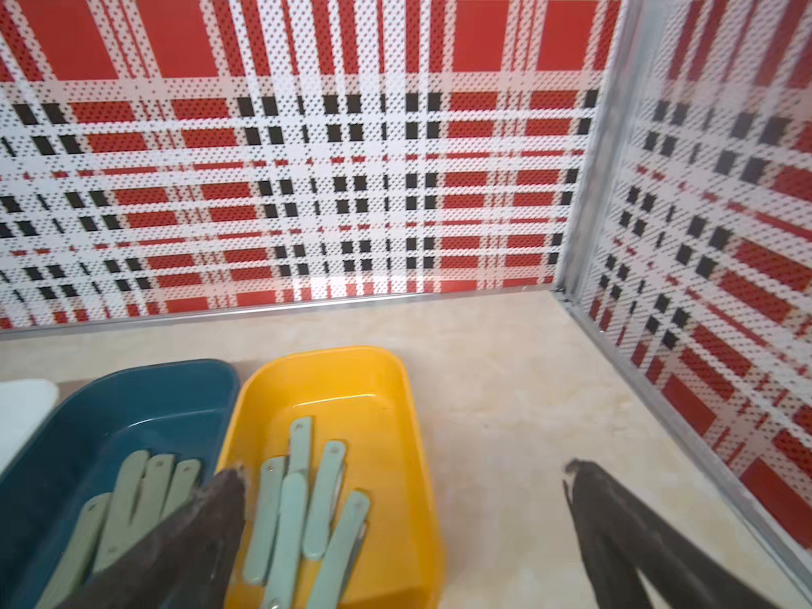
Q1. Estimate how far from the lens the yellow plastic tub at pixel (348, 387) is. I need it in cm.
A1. Close to 40.4 cm.

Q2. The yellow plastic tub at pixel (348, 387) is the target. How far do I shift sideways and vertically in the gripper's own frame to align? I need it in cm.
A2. Move the gripper 6.6 cm left and 17.9 cm down.

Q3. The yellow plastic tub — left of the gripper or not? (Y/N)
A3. Y.

